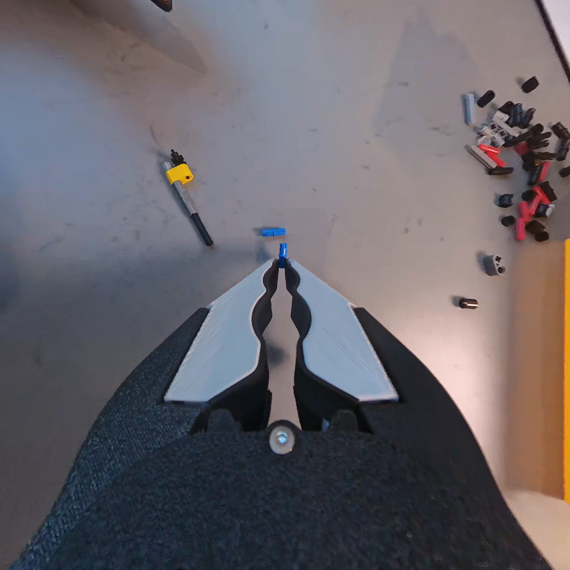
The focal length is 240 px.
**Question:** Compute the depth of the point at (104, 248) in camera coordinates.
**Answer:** 0.154 metres

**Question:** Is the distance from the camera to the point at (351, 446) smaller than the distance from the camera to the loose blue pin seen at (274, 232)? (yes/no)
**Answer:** Yes

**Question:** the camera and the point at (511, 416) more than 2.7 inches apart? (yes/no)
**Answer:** Yes

